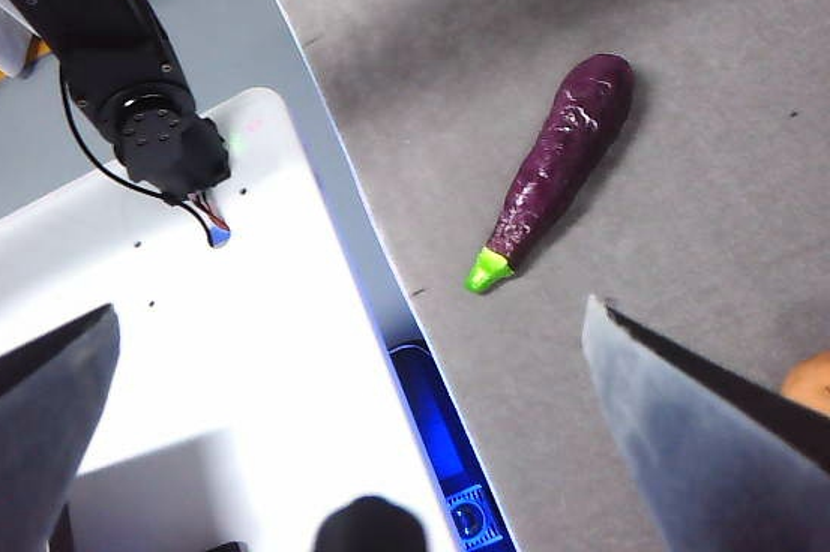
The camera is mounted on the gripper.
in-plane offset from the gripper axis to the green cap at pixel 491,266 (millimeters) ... right by 79; down by 117
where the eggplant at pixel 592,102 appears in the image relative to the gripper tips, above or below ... above
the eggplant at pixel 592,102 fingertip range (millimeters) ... 313
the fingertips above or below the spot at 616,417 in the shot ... above
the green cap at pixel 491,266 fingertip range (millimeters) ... 283
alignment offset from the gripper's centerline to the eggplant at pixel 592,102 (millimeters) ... right by 138; down by 25
